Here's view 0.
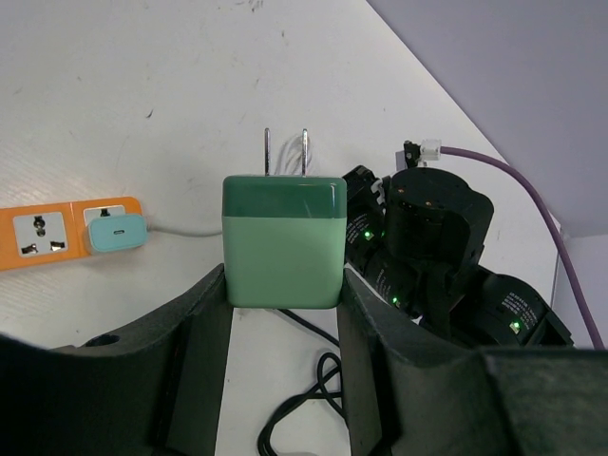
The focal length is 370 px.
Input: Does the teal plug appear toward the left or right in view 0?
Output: left
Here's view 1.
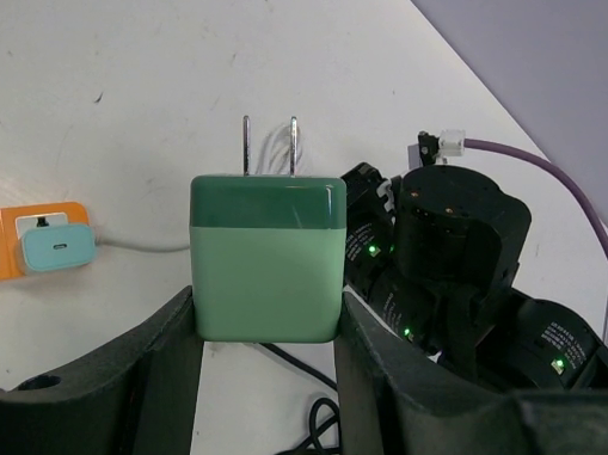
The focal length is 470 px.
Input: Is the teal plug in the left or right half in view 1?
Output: left
